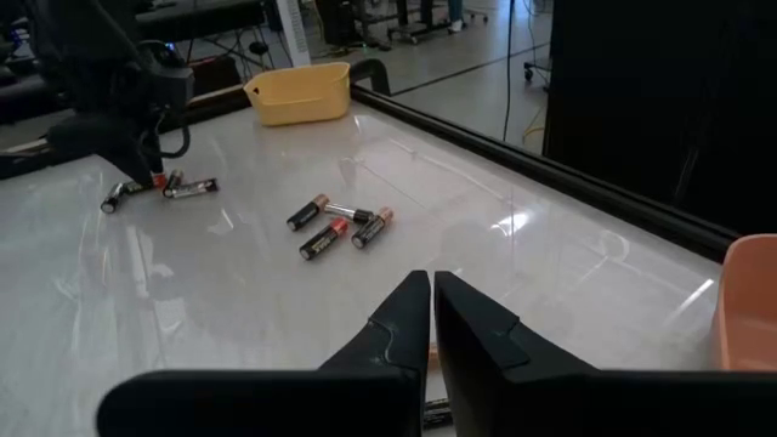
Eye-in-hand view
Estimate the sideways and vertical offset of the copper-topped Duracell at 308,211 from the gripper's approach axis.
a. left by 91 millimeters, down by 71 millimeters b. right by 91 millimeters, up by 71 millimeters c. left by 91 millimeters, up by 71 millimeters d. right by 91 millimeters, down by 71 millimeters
a
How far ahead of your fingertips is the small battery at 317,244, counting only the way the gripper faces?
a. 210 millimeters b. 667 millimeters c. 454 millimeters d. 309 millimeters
a
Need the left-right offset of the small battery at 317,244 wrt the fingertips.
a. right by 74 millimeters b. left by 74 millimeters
b
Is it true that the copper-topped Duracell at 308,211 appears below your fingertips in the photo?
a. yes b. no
b
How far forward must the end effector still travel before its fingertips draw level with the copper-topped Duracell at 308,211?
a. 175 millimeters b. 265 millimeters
b
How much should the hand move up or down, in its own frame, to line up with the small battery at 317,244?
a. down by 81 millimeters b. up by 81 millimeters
a
